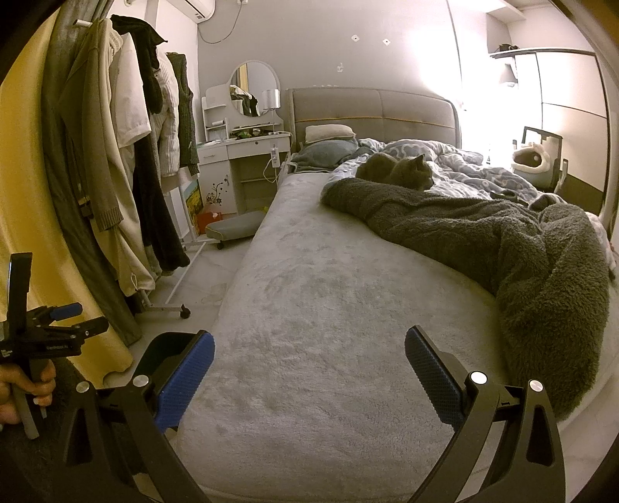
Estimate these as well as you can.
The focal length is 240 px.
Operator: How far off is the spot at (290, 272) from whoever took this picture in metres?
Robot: 0.42 meters
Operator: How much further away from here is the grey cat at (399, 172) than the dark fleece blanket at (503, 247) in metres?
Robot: 0.33 meters
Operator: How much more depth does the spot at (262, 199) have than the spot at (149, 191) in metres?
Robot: 1.30 meters
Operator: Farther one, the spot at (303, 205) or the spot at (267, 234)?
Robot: The spot at (303, 205)
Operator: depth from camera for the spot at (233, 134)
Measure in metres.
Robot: 1.74 meters
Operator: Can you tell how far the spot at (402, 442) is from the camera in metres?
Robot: 0.15 meters
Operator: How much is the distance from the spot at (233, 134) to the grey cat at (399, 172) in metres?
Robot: 1.68 meters
